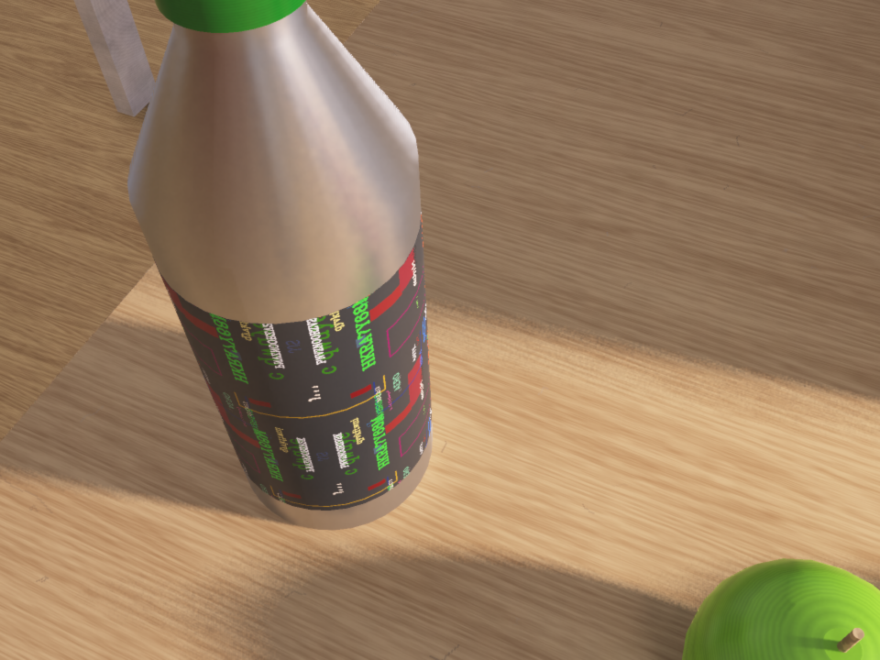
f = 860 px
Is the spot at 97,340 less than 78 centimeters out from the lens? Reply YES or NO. YES.
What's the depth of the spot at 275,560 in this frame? ~27.7 centimeters.
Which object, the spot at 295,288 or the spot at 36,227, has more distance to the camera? The spot at 36,227.
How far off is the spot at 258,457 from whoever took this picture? ~25.2 centimeters.
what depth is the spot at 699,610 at ~23.2 centimeters.
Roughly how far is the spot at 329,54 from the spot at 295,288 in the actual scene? ~4.9 centimeters.
